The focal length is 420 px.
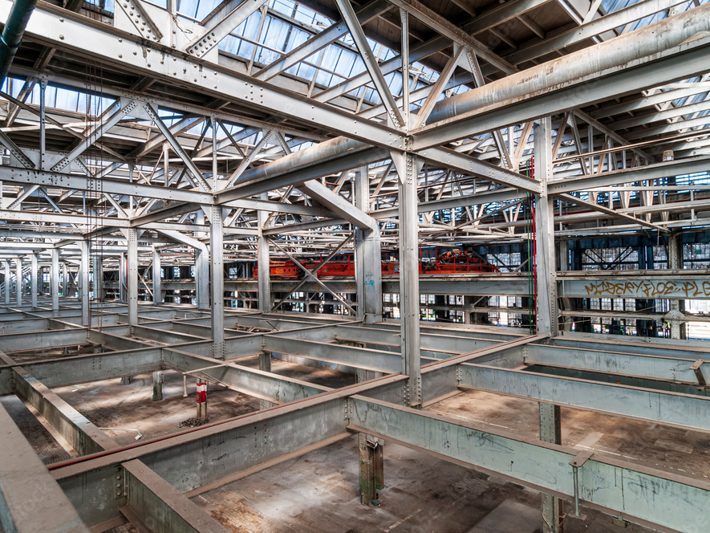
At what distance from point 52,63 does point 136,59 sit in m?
4.52

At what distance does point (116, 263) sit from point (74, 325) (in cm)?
2365

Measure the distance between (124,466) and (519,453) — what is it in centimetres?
319

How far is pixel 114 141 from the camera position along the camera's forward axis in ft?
33.6

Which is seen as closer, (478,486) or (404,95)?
(404,95)

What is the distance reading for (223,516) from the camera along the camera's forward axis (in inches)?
233

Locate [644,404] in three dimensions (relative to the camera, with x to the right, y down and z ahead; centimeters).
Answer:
(325, 156, 487)

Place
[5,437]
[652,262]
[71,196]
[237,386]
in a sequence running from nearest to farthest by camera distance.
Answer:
[5,437]
[237,386]
[71,196]
[652,262]

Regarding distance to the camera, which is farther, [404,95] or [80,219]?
[80,219]

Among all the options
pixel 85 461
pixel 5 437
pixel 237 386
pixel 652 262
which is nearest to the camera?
pixel 5 437

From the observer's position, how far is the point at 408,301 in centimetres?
575

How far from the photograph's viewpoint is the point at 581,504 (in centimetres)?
339

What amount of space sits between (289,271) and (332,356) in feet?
49.1

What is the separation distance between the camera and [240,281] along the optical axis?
794 inches

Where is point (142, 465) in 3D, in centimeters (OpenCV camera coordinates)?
(-159, 149, 309)

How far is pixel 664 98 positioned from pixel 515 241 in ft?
41.1

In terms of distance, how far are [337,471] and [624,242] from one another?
833 inches

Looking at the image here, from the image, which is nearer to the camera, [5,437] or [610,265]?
[5,437]

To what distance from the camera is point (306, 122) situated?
4661 millimetres

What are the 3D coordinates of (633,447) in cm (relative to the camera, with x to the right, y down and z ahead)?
(518, 337, 807)

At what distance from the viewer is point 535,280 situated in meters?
9.31

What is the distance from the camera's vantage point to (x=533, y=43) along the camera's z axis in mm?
7338

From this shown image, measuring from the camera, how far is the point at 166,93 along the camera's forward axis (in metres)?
7.72
